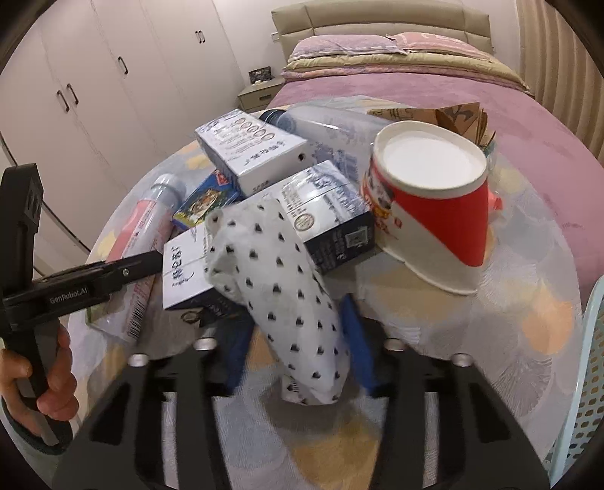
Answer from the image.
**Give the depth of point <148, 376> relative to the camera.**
2.2 inches, roughly.

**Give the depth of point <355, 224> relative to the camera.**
4.6 inches, roughly.

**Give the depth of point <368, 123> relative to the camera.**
5.4 inches, roughly.

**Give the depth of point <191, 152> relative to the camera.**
12.1 inches, roughly.

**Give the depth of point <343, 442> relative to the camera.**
3.2 inches, roughly.

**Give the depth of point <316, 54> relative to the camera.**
41.6 inches, roughly.

